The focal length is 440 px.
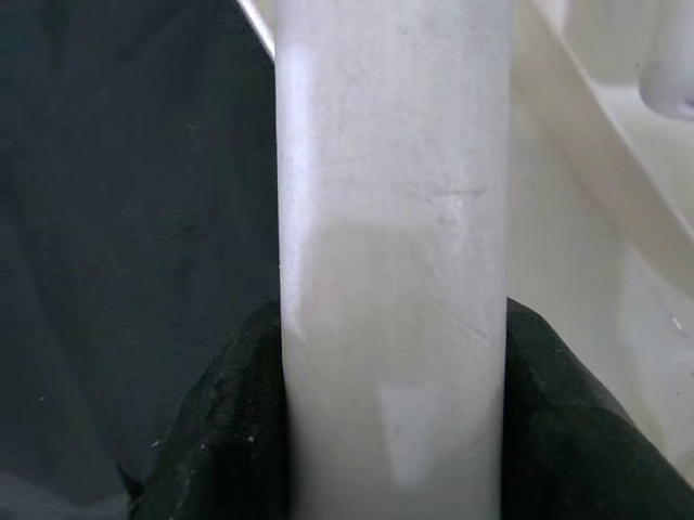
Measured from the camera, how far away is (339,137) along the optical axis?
64mm

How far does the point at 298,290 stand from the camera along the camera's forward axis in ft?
0.225

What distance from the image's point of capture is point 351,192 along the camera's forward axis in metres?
0.063

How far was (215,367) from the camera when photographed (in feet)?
0.233

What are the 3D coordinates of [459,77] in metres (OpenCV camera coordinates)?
(0.015, -0.025, 0.061)

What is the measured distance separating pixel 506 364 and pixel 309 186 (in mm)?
42

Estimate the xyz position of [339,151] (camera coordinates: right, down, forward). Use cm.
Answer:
(-0.2, -1.5, 6.4)

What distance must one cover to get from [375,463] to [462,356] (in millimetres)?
20

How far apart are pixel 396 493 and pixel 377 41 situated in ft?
0.208

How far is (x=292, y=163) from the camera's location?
0.068 meters

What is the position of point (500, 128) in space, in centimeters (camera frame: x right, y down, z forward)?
(2.2, -1.9, 6.5)

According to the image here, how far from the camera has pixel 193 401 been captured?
0.066 m

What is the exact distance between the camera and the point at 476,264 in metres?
0.064

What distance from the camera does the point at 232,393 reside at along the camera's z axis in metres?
0.064

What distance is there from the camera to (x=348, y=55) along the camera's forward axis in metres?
0.062

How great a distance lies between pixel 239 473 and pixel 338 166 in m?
0.044

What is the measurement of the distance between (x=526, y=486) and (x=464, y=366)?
19mm
